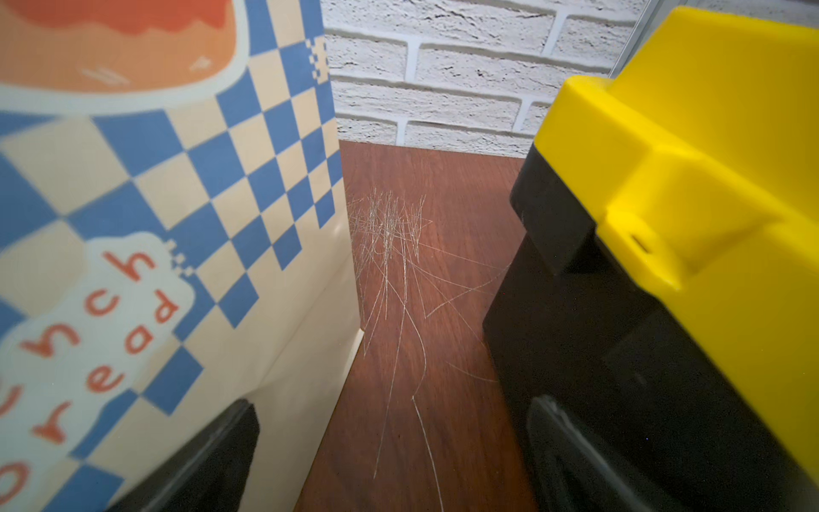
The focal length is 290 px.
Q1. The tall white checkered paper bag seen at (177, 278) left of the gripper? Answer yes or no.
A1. Yes

